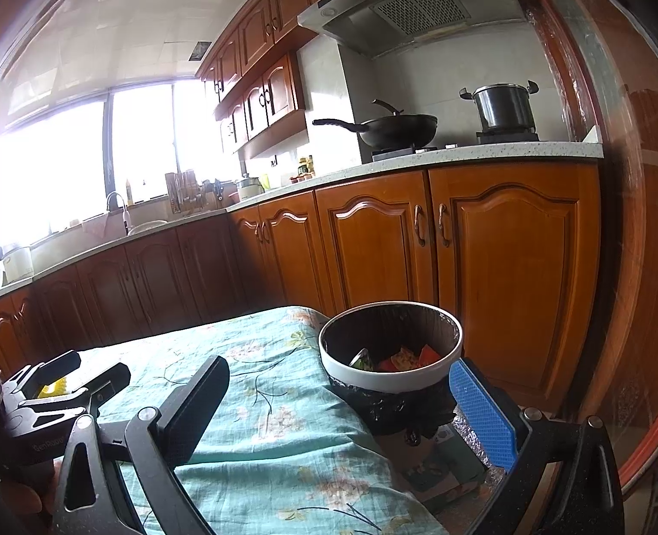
What's the range from the camera to the box at [440, 472]?
a) 0.2 meters
b) 0.4 meters
Answer: a
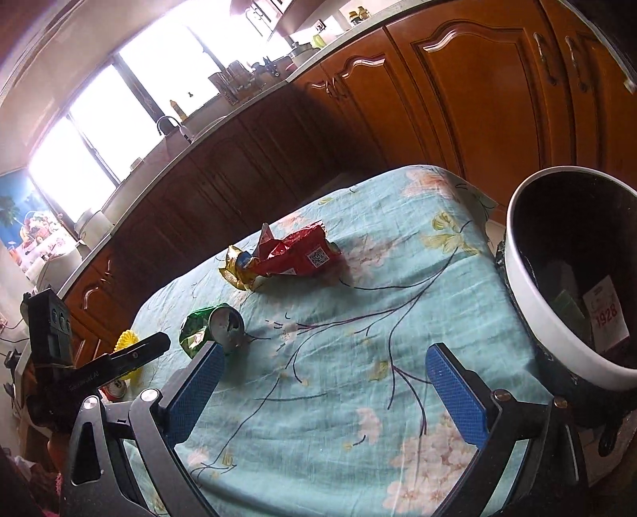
What's the range from the camera to the can at [211, 328]?
a) 0.2 meters
b) 0.6 meters
c) 0.4 meters
d) 0.1 meters
Answer: a
